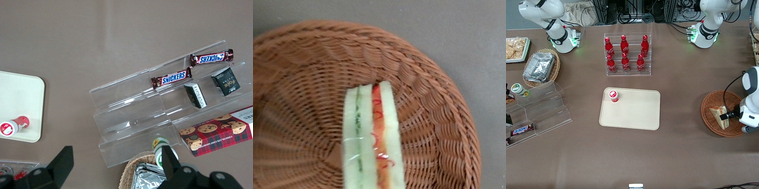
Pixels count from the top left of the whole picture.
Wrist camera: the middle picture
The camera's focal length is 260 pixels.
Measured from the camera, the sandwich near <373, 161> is 21.9 centimeters away.
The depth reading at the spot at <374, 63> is 27.4 centimeters.
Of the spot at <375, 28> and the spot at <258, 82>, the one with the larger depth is the spot at <258, 82>.
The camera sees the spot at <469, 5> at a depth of 27.3 centimeters.
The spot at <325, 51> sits 27.1 centimeters from the camera.
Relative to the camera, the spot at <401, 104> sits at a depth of 28.2 centimeters.
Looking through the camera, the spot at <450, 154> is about 27.3 centimeters away.
